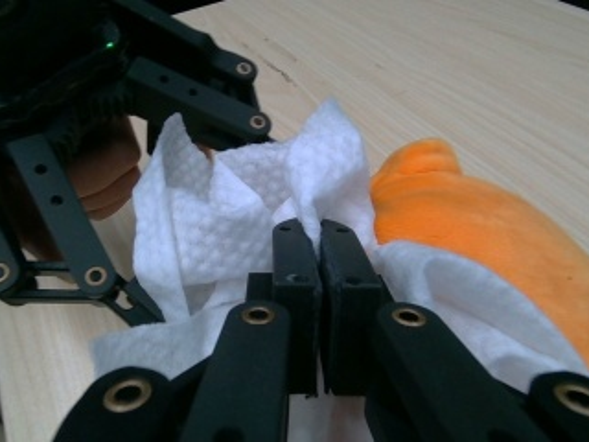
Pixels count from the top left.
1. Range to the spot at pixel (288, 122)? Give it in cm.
31.5
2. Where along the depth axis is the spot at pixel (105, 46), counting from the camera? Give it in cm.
11.6
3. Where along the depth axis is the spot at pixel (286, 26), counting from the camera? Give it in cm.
42.6
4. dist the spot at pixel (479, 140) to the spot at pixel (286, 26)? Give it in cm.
24.3
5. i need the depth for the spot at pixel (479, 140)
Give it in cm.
30.0
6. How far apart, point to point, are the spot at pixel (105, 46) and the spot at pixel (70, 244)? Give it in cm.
6.1
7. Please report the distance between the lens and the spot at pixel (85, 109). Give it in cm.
12.2
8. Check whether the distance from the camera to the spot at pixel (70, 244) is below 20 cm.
yes
